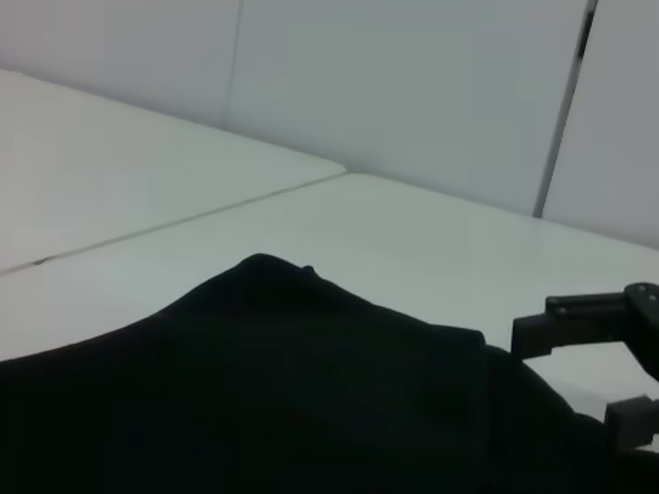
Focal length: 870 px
<question>Say which is nearer to the lens: pixel <343, 115> or the shirt at <260, 450>.</question>
<answer>shirt at <260, 450></answer>
<question>How far is the shirt at <260, 450> located from pixel <238, 384> (centimetres)? Digits only.</question>
<answer>3.9</answer>
<question>the depth at pixel <490, 328> (centimetres)? Digits only.</question>
<answer>56.4</answer>
<question>what is distance of pixel <595, 149> to the camera
[centimetres] Digits only.</question>
<answer>82.1</answer>
<question>What's the distance to pixel <523, 182> from the camera position (centimetres)? Digits only.</question>
<answer>85.8</answer>
<question>Could you work out the distance between pixel <523, 182> and pixel <490, 328> (centimetres)? Digits only.</question>
<answer>32.7</answer>
<question>I'd like to know the distance between pixel <595, 149> and pixel <476, 9>. [centimetres] Digits only.</question>
<answer>17.3</answer>
<question>Quick one: depth of pixel <244, 105> (centimetres)? Digits only.</question>
<answer>98.1</answer>
